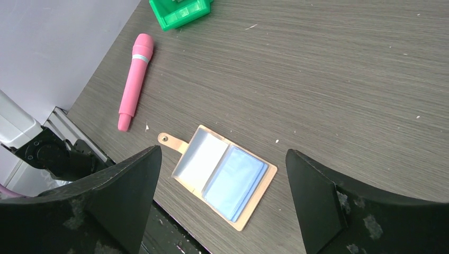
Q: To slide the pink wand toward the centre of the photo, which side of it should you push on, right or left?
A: Left
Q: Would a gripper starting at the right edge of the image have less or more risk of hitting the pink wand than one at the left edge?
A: Less
